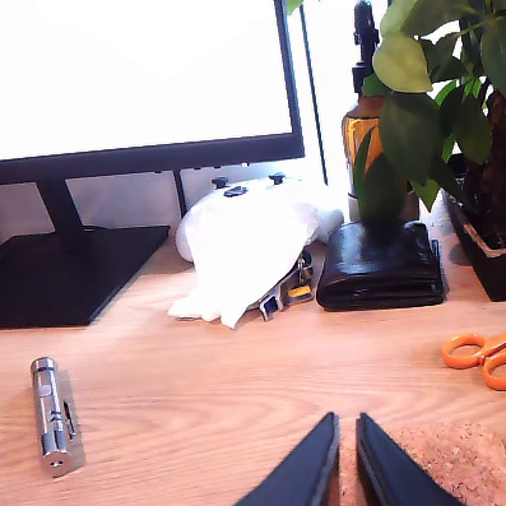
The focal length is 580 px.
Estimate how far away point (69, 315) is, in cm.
46.8
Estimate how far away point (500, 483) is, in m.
0.270
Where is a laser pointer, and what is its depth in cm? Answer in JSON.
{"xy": [52, 413], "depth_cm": 34.4}
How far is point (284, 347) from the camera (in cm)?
40.1
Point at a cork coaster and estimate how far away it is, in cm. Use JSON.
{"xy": [463, 476], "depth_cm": 27.6}
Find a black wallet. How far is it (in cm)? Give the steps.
Position in the image: (380, 270)
Endpoints: (322, 268), (439, 262)
Apparent size = sqrt((439 - 322)^2 + (268 - 262)^2) = 117 px
Actual size: about 8.9 cm
Distance from the camera = focal length * actual size / apparent size = 580 * 8.9 / 117 = 44.1 cm
